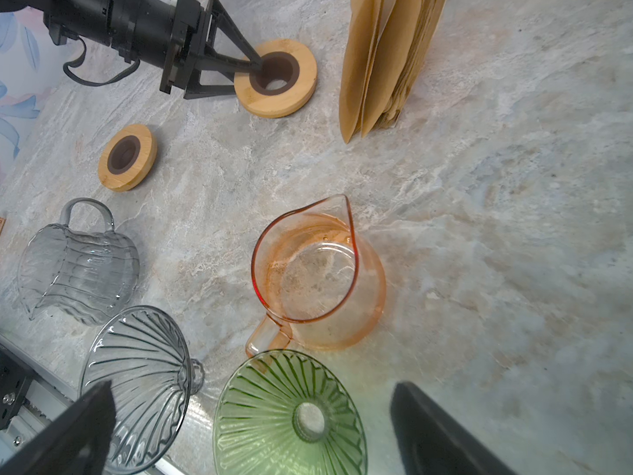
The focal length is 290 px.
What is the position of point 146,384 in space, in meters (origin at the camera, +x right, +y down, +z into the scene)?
(-0.158, 0.129, 0.251)

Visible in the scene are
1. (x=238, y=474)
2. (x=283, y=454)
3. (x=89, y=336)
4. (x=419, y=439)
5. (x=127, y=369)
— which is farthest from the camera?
(x=89, y=336)

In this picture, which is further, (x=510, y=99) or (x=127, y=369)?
(x=510, y=99)

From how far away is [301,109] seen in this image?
35.7 centimetres

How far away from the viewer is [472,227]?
0.277m

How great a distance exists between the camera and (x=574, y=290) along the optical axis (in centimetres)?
25.0

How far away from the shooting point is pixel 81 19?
23.1 centimetres

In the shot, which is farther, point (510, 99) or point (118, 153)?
point (118, 153)

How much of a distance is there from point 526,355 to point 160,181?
412 millimetres

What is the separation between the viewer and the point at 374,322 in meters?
0.255

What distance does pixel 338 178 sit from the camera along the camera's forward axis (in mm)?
316

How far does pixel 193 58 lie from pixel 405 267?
280 mm

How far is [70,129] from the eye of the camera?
1.543ft

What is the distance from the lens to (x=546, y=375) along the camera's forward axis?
23.8 cm

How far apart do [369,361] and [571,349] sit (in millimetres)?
129

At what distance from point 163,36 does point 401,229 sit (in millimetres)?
290

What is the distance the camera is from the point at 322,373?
7.64 inches

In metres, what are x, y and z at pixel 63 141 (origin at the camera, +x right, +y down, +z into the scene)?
(-0.475, -0.170, 0.465)

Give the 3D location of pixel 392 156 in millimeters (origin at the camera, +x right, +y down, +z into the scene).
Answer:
(71, -76, 312)

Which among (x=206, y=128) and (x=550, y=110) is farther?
(x=206, y=128)

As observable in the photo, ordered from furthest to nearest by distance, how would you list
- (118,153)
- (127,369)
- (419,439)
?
(118,153) → (127,369) → (419,439)

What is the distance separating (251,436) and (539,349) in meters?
0.208

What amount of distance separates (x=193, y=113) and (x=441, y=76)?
1.025ft
